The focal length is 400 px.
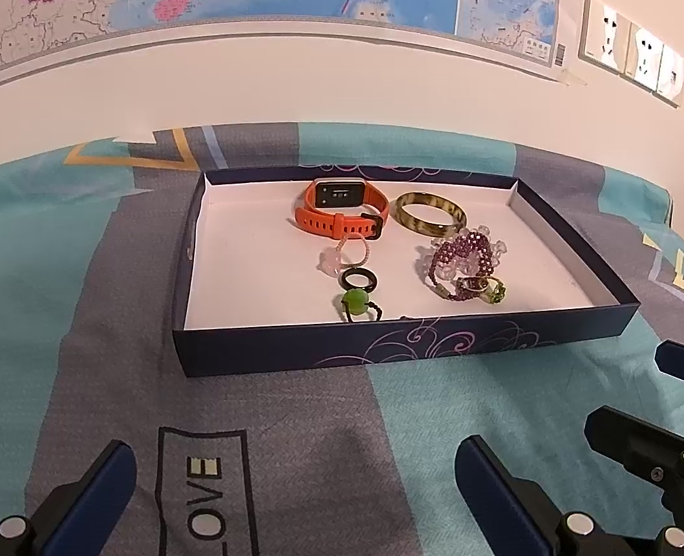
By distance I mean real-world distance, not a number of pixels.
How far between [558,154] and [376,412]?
17.52 inches

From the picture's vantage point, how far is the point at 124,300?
0.215 meters

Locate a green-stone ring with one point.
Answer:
[489, 289]

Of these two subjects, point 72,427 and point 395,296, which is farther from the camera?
point 395,296

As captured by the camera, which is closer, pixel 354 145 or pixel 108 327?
pixel 108 327

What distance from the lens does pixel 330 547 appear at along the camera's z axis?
124 millimetres

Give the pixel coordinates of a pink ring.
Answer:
(343, 253)

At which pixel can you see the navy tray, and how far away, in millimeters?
(356, 350), 189 millimeters

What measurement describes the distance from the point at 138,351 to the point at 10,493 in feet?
0.334

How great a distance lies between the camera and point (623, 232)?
0.387 meters

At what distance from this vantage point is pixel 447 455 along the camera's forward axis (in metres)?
0.161

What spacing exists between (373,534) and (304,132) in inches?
13.71

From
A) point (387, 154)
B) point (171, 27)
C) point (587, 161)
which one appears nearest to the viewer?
point (171, 27)

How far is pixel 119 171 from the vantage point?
1.139 ft

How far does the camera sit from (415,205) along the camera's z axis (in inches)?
13.62

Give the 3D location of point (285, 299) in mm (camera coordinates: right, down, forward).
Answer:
(-33, 12, 230)

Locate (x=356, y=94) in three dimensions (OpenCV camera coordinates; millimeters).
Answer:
(19, -188, 378)

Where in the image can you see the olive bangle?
(430, 217)

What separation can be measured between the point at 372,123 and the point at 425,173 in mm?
98

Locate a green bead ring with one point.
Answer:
[356,302]

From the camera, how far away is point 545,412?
184 millimetres

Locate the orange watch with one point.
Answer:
(343, 207)

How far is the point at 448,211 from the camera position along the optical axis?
0.342 metres
